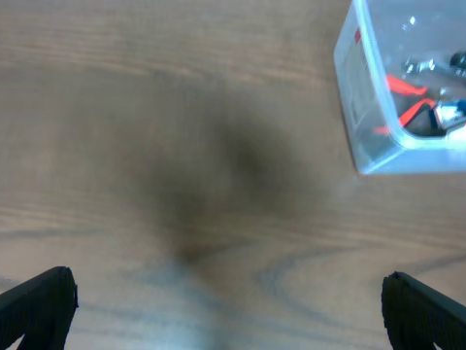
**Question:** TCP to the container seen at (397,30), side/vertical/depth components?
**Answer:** Travel 21.2 centimeters to the right, 6.2 centimeters up and 36.6 centimeters forward.

